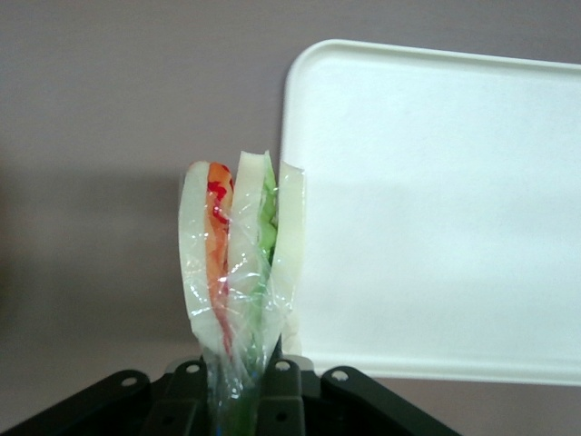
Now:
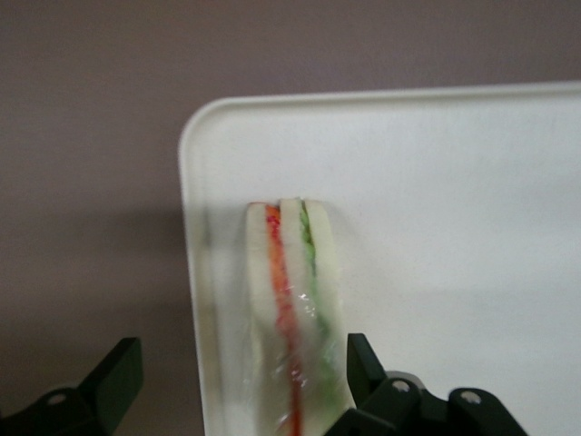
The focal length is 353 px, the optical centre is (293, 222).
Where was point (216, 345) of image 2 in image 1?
hidden
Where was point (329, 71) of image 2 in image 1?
[419, 28]
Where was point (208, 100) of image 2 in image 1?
[315, 38]
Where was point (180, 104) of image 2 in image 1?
[291, 39]
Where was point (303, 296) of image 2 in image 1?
moved
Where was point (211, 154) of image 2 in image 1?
[312, 86]
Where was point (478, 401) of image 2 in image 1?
on the gripper
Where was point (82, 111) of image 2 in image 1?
[204, 32]
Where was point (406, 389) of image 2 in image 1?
on the gripper
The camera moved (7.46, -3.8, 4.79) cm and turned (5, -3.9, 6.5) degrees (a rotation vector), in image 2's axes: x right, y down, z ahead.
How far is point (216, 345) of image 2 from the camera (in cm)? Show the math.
In image 1: hidden, so can't triangulate
Estimated depth ~ 24.2 cm
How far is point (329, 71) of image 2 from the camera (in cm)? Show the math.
In image 1: (419, 28)
Lens distortion: small
With the camera's turn undone = (419, 28) rotated by (-5, 3.9, -6.5) degrees = (420, 48)
Disparity in x = 420 - 329 = 91 px
Pixels from centre = 420 - 293 = 127 px
Depth = (focal length * move right - pixels from centre * move ahead) / disparity = (353 * 7.46 - 127 * 4.79) / 91 = (2633.38 - 608.33) / 91 = 2025.05 / 91 = 22.3 cm
